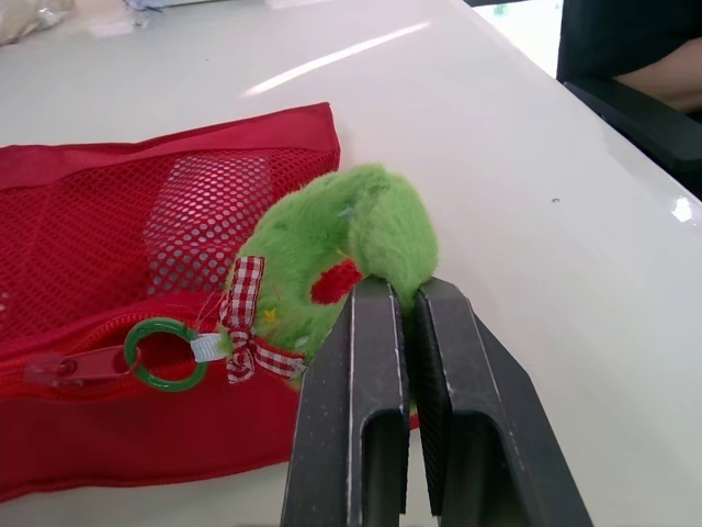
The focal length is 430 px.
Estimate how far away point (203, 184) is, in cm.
20.0
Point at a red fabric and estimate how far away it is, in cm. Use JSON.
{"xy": [121, 235], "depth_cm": 18.5}
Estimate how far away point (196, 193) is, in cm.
19.5
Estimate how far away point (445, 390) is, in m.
0.062
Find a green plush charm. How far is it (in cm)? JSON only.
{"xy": [357, 224], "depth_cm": 10.0}
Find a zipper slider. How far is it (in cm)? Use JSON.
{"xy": [55, 370], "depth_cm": 12.0}
